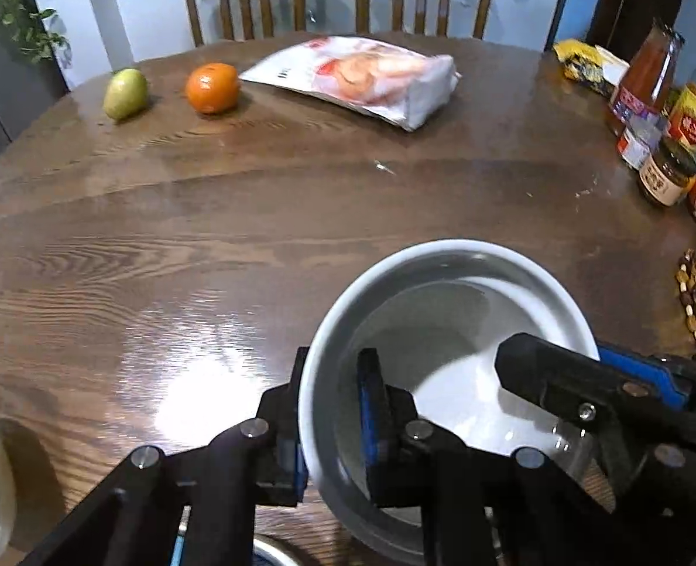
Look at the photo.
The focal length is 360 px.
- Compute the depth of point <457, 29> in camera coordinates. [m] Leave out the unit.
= 1.085
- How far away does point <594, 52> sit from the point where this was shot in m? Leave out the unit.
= 0.388
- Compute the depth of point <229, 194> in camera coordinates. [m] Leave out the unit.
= 0.275
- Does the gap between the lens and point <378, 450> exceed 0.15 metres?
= No
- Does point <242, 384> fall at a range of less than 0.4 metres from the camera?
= Yes
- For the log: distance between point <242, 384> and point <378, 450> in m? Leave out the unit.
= 0.146
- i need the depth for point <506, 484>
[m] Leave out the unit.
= 0.062
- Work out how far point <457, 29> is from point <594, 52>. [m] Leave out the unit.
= 0.922
